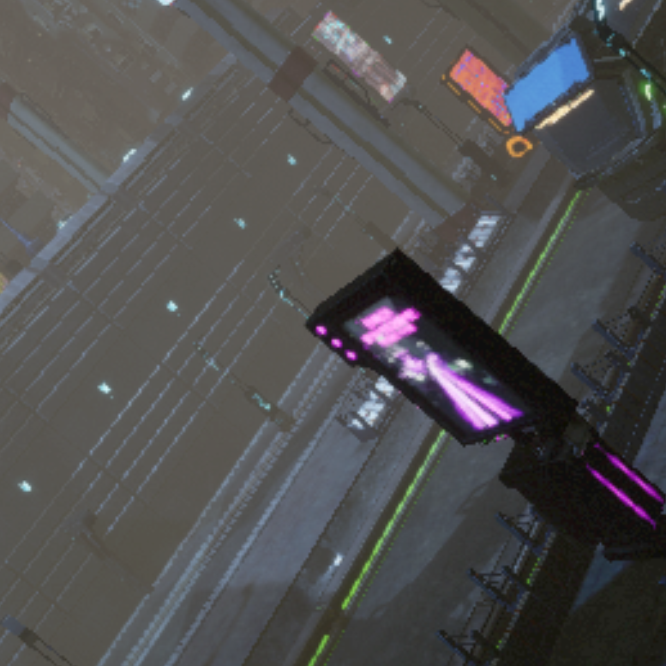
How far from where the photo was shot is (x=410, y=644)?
1892cm

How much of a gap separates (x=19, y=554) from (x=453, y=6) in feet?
104

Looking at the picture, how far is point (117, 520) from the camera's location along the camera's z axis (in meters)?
35.9

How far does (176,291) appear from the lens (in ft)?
136

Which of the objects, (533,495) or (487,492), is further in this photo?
(487,492)

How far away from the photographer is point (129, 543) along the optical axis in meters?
36.0

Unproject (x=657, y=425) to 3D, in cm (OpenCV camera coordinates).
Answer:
(546, 167, 1604)

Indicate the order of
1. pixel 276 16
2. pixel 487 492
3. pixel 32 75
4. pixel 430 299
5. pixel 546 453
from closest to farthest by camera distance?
pixel 430 299 → pixel 546 453 → pixel 487 492 → pixel 276 16 → pixel 32 75

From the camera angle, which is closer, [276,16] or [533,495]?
[533,495]

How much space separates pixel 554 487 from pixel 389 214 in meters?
37.5

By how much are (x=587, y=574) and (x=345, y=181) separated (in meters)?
37.0

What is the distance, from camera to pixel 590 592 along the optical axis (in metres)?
14.0

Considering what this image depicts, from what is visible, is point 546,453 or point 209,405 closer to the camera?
point 546,453

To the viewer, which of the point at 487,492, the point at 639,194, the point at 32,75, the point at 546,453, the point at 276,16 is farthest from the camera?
the point at 32,75

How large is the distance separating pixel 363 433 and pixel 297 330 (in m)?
17.7

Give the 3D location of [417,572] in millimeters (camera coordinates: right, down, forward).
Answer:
(1916, 5932, 21048)

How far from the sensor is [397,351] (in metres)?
13.1

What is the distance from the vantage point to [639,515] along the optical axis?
13.0 m

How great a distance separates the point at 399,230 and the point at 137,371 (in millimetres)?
17925

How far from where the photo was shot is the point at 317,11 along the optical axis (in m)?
52.0

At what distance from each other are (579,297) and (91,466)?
21.8m

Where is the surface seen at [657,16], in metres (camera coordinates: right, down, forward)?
(7.65, -7.78, 23.00)

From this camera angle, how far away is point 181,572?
1323 inches
